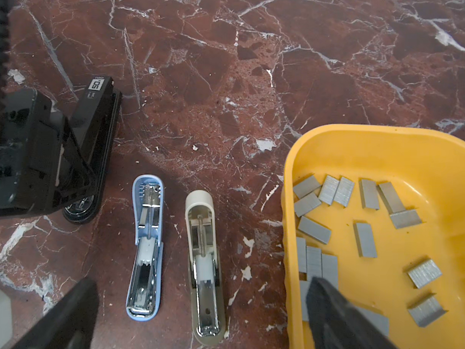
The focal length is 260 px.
Which direction, left or right, aligns the end effector with the yellow tray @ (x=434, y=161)?
Answer: Right
What forward advance puts the fingertips level with the yellow tray?
Answer: 128 millimeters
